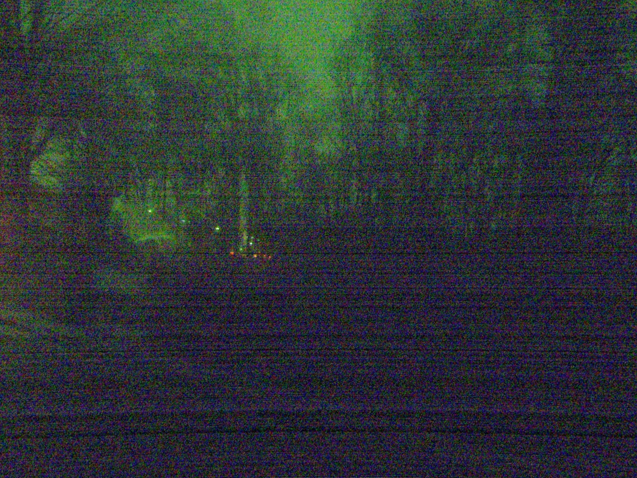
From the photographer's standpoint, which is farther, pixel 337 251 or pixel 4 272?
pixel 4 272

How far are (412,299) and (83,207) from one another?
80.9 feet

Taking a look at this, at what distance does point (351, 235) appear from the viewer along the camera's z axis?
7.04 m

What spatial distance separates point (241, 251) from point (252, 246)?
831 millimetres

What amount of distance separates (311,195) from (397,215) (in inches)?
76.8

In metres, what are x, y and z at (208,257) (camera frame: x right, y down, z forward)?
(-1.83, 0.31, 8.32)

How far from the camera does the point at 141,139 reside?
42.7 feet

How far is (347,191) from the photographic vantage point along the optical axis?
25.5ft

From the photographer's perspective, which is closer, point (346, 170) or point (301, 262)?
point (301, 262)

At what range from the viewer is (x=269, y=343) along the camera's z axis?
7269 millimetres

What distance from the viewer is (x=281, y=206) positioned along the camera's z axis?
9.20m

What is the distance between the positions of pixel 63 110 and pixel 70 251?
4085 mm

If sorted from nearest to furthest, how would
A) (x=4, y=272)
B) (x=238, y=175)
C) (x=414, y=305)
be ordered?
(x=414, y=305), (x=238, y=175), (x=4, y=272)

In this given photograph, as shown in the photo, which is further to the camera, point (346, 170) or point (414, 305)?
point (346, 170)

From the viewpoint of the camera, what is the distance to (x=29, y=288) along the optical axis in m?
14.9

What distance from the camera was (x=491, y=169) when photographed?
23.8 feet

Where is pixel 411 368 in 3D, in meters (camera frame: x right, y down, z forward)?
(1.45, 1.94, 7.52)

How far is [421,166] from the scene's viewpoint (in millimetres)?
7523

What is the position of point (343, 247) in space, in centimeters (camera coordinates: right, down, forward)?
(38, 13, 753)

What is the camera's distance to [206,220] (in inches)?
370

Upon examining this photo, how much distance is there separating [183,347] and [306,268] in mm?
4709

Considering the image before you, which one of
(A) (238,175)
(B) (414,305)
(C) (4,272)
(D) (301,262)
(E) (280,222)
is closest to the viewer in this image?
(B) (414,305)

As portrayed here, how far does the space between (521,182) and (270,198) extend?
6.01 meters
